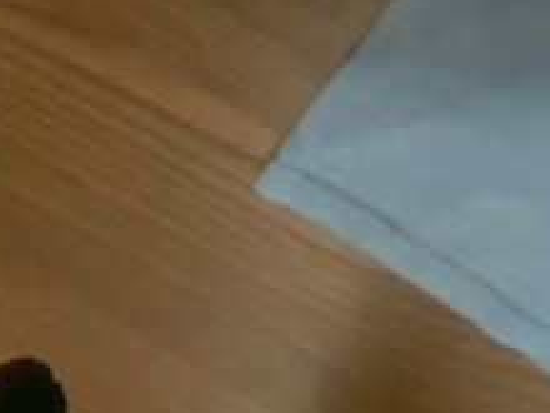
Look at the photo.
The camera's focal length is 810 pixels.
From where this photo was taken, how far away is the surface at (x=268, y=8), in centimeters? 21.6 centimeters
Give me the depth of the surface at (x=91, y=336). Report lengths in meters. 0.338 meters
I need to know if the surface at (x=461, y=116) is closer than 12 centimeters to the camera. nope
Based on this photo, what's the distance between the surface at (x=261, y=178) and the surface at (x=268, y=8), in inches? 2.3 inches
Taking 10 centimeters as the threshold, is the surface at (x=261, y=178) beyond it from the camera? yep
